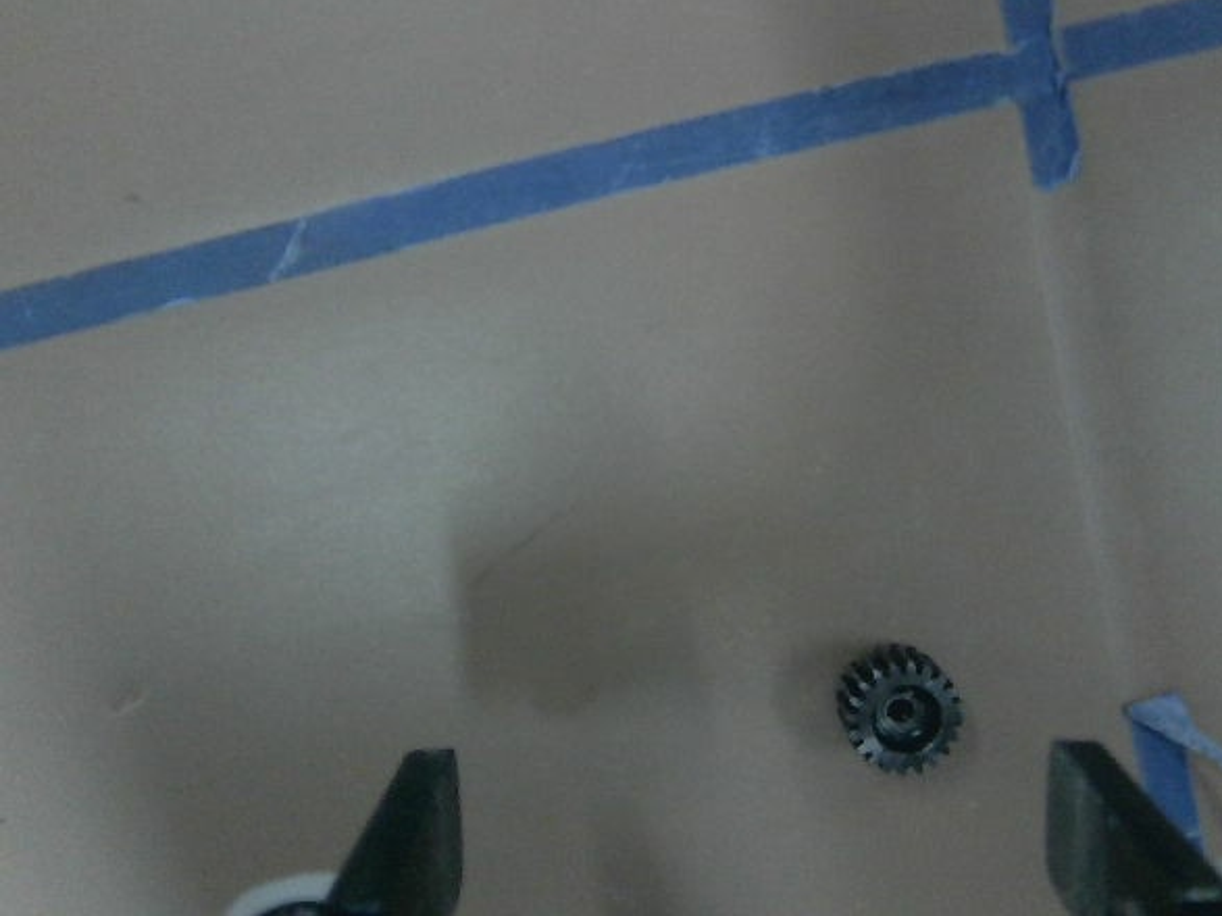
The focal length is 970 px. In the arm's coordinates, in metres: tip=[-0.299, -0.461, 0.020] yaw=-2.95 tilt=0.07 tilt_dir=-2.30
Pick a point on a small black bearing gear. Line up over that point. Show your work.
Small black bearing gear: pixel (900, 706)
Spot straight below the gripper: (729, 708)
Gap right in the image ≈ 0.032 m
Gap up in the image ≈ 0.001 m
Image right, in the arm's axes = (cos(yaw), sin(yaw)) = (cos(-2.95), sin(-2.95)) = (-0.982, -0.190)
Image up, in the arm's axes = (-sin(yaw), cos(yaw)) = (0.190, -0.982)
Move = gap right * image right + gap up * image up = 0.032 * (-0.982, -0.190) + 0.001 * (0.190, -0.982) = (-0.031, -0.007) m
Goal = tip + move = (-0.299, -0.461) + (-0.031, -0.007) = (-0.330, -0.468) m
Distance to move = sqrt((-0.031)^2 + (-0.007)^2) = 0.032 m
Lined up to begin with (within 0.02 m)? 0.032 >= 0.02, so no
